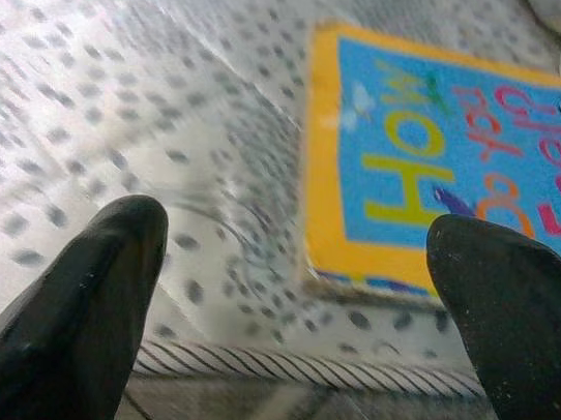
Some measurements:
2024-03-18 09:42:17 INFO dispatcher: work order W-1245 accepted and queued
Depth reading at the book @ (455, 187)? -> The z-distance from the camera to the book @ (455, 187) is 185 mm.
What distance separates the surface at (111, 265) from the camera? -> The surface at (111, 265) is at a depth of 69 mm.
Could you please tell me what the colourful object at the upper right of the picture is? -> A book
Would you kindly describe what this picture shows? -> A book with a blue cover and yellow border lies on pale fabric with grey leaf-like spots, with two dark gripper fingers in the foreground.
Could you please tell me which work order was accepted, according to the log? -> The accepted work order is W-1245.
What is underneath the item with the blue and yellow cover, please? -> A pale fabric with grey spots
Find the distance between the surface at (393, 195) and the book @ (455, 187). -> The direct distance between the surface at (393, 195) and the book @ (455, 187) works out to 32 mm.
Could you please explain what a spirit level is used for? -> A spirit level is used to check whether a surface is perfectly horizontal or vertical.
Looking at this photo, what's the depth of the surface at (393, 195)? -> The surface at (393, 195) appears at a camera distance of 175 mm.
